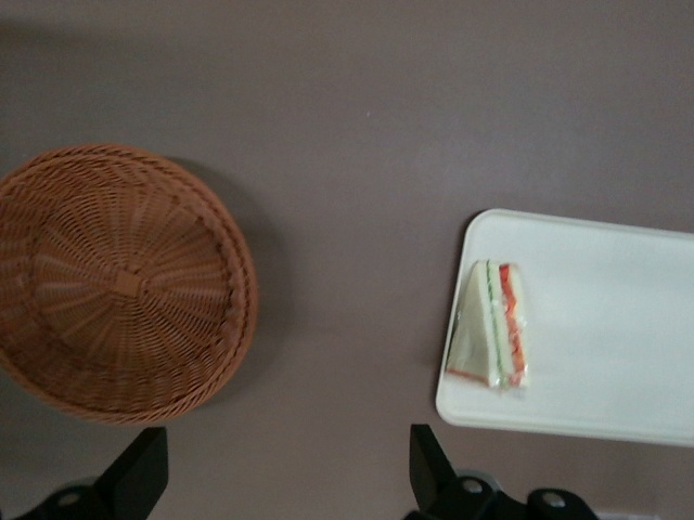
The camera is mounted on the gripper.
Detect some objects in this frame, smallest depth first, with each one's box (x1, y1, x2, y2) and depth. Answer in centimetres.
1. wrapped sandwich: [446, 260, 527, 388]; 42.5 cm
2. brown wicker basket: [0, 144, 257, 424]; 46.5 cm
3. white tray: [436, 209, 694, 446]; 50.7 cm

